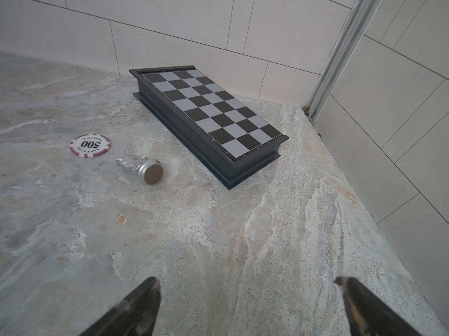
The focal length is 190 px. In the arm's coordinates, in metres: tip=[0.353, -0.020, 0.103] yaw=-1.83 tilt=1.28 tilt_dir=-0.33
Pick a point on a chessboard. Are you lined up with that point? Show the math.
Chessboard: pixel (237, 133)
Spot straight below the gripper: (218, 330)
Gap right in the image ≈ -0.001 m
Gap up in the image ≈ 0.212 m
Image right, in the arm's axes = (cos(yaw), sin(yaw)) = (cos(-1.83), sin(-1.83)) = (-0.256, -0.967)
Image up, in the arm's axes = (-sin(yaw), cos(yaw)) = (0.967, -0.256)
Move = gap right * image right + gap up * image up = -0.001 * (-0.256, -0.967) + 0.212 * (0.967, -0.256) = (0.205, -0.053) m
Target = tip + move = (0.353, -0.020) + (0.205, -0.053) = (0.558, -0.073) m
Length of the move = sqrt(0.205^2 + (-0.053)^2) = 0.212 m
Lined up (within 0.02 m)? 0.212 >= 0.02, so no
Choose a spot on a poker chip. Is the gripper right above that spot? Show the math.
Poker chip: pixel (89, 145)
Spot straight below the gripper: (218, 330)
Gap right in the image ≈ -0.183 m
Gap up in the image ≈ 0.172 m
Image right, in the arm's axes = (cos(yaw), sin(yaw)) = (cos(-1.83), sin(-1.83)) = (-0.256, -0.967)
Image up, in the arm's axes = (-sin(yaw), cos(yaw)) = (0.967, -0.256)
Move = gap right * image right + gap up * image up = -0.183 * (-0.256, -0.967) + 0.172 * (0.967, -0.256) = (0.213, 0.133) m
Target = tip + move = (0.353, -0.020) + (0.213, 0.133) = (0.566, 0.113) m
Length of the move = sqrt(0.213^2 + 0.133^2) = 0.251 m
Lined up (within 0.02 m)? 0.251 >= 0.02, so no
